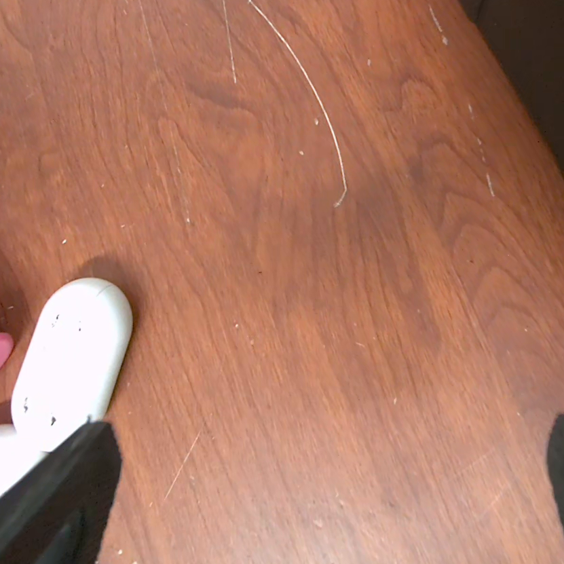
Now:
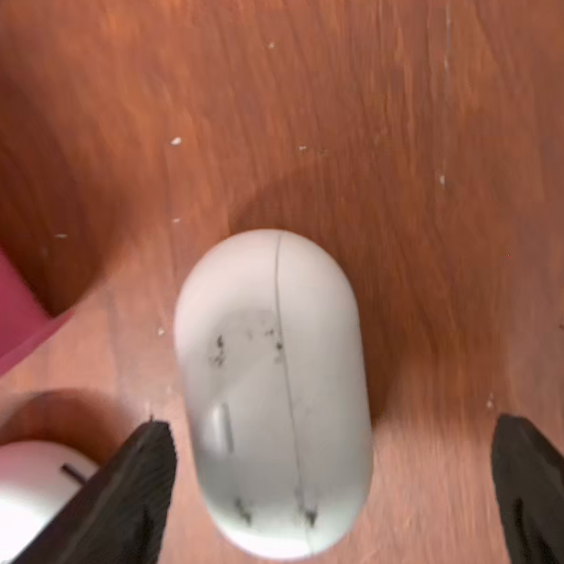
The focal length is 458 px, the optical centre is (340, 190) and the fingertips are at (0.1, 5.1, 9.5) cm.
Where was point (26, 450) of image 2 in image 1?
out of view
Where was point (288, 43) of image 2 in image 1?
[110, 182]
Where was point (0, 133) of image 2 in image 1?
out of view
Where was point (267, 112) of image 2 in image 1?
[104, 214]
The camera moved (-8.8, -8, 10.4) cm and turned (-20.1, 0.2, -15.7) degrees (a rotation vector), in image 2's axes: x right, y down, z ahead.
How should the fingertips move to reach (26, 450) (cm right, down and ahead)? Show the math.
In image 1: out of view, so can't triangulate
Depth ≈ 10.7 cm
Right of the camera ≈ -7.4 cm
Down from the camera ≈ 5.7 cm
From the fingertips = (right, down, depth) - fingertips = (-7.4, 5.7, 10.7) - (0.1, 5.1, 9.5) = (-7.5, 0.6, 1.2) cm
Between the fingers? no
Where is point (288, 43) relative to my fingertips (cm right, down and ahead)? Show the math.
In image 1: (110, 182)
Lens distortion: small
Corrected for the turn = (110, 182) rotated by (20.1, -0.2, 15.7) degrees = (121, -56)
Shift in x = 121 - 288 = -167 px
Pixels from centre = 121 - 340 = -219 px
Depth = (focal length * move right - pixels from centre * move ahead) / shift = (458 * (-8.8) - (-219) * 10.4) / (-167) = (-4030.4 - (-2277.6)) / (-167) = -1752.8 / (-167) = 10.5 cm
Right of the camera ≈ -1.2 cm
Down from the camera ≈ -3.2 cm
From the fingertips = (right, down, depth) - fingertips = (-1.2, -3.2, 10.5) - (0.1, 5.1, 9.5) = (-1.3, -8.3, 1.0) cm
Between the fingers? no
